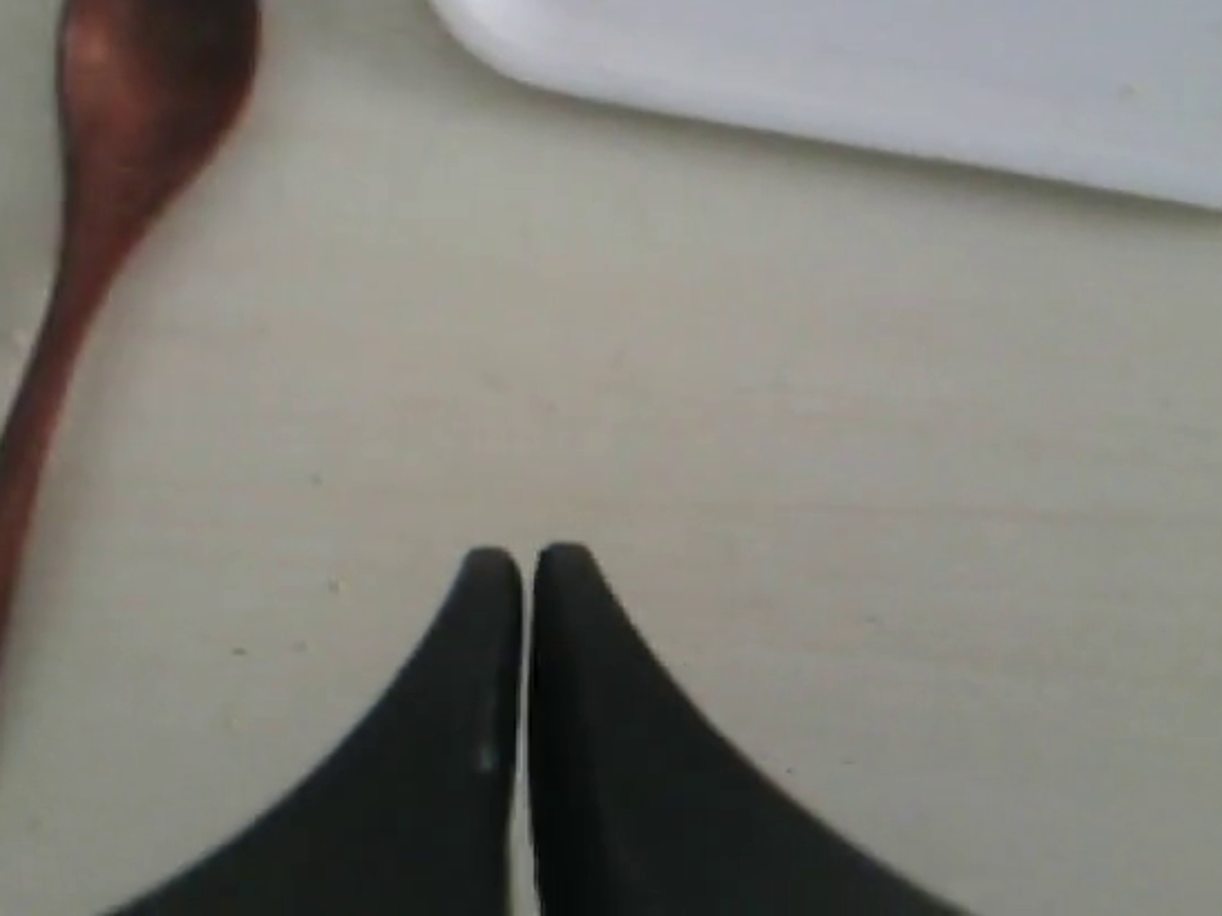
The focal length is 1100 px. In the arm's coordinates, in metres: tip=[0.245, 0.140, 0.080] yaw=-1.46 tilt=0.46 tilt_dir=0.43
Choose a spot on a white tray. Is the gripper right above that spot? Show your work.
White tray: at (1035, 10)
Going straight down, the gripper lands at: (597, 537)
Error right in the image ≈ 0.082 m
Error up in the image ≈ 0.104 m
Image right, in the arm's axes = (cos(yaw), sin(yaw)) = (cos(-1.46), sin(-1.46)) = (0.111, -0.994)
Image up, in the arm's axes = (-sin(yaw), cos(yaw)) = (0.994, 0.111)
Move = error right · image right + error up · image up = 0.082 · (0.111, -0.994) + 0.104 · (0.994, 0.111) = (0.112, -0.070) m
New position = tip + move = (0.245, 0.140) + (0.112, -0.070) = (0.357, 0.070) m
Distance to move = √(0.112² + (-0.070)²) = 0.132 m
Lined up (within 0.02 m)? 0.132 ≥ 0.02, so no
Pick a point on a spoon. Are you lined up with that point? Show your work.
Spoon: at (161, 5)
Going straight down, the gripper lands at: (597, 537)
Error right in the image ≈ -0.088 m
Error up in the image ≈ 0.103 m
Image right, in the arm's axes = (cos(yaw), sin(yaw)) = (cos(-1.46), sin(-1.46)) = (0.111, -0.994)
Image up, in the arm's axes = (-sin(yaw), cos(yaw)) = (0.994, 0.111)
Move = error right · image right + error up · image up = -0.088 · (0.111, -0.994) + 0.103 · (0.994, 0.111) = (0.093, 0.099) m
New position = tip + move = (0.245, 0.140) + (0.093, 0.099) = (0.338, 0.239) m
Distance to move = √(0.093² + 0.099²) = 0.136 m
Lined up (within 0.02 m)? 0.136 ≥ 0.02, so no
